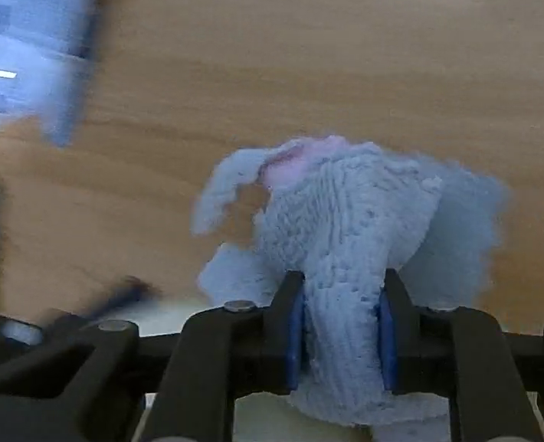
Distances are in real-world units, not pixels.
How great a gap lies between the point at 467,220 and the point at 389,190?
3.1 cm

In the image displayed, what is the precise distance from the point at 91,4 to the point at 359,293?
0.947 ft

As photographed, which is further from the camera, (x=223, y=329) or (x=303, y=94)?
(x=303, y=94)

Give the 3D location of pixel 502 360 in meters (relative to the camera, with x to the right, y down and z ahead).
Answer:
(0.033, 0.021, 0.077)

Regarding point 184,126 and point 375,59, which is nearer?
point 375,59

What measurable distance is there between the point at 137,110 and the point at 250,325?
0.753 feet

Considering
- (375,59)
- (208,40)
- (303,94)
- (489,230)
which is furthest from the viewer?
(208,40)

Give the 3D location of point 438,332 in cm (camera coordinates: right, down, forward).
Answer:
(2.9, 2.0, 9.8)

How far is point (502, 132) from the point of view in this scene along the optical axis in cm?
17.1

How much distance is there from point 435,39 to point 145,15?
0.608ft

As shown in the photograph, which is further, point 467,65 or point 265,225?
point 467,65

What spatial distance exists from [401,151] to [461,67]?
0.118 feet

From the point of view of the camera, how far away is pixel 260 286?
0.15 m

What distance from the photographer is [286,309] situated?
0.357 ft

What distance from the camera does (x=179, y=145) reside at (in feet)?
0.91

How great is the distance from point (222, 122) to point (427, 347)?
0.18 meters

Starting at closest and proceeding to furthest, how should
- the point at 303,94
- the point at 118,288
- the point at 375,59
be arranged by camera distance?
the point at 375,59 → the point at 303,94 → the point at 118,288

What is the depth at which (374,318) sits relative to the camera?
119mm

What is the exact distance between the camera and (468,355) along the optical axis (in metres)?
0.08

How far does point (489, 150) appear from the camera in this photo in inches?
6.87

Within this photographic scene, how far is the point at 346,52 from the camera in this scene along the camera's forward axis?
21.3 cm

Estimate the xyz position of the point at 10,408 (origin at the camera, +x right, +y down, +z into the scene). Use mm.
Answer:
(-33, 24, 65)

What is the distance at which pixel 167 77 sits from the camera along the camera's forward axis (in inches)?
11.40
